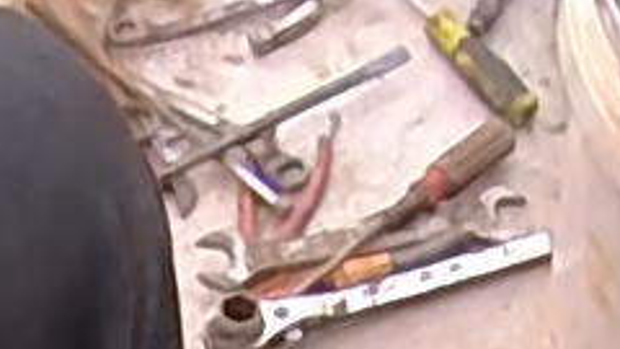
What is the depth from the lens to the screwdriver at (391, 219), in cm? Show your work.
Edge pixels: (288, 294), (512, 127)
Actual span parallel to the image plane: about 17.0 cm
Apparent span = sqrt((512 - 288)^2 + (294 - 127)^2) = 279 px
Focal length: about 1480 px
Distance = focal length * actual span / apparent span = 1480 * 17.0 / 279 = 90.2 cm
